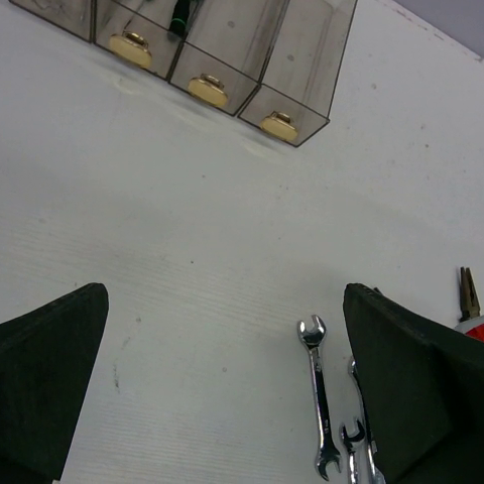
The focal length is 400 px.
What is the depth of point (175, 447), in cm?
33.7
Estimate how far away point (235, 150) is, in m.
0.414
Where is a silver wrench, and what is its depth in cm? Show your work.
Location: (312, 337)
Opposite edges: (311, 328), (329, 463)
Size in pixels = √((329 - 311)² + (463 - 328)²) = 136 px
True size ≈ 13.1 cm
Distance from the camera = focal length · true size / size in pixels = 400 · 13.1 / 136 = 38.5 cm
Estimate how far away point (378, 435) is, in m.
0.113
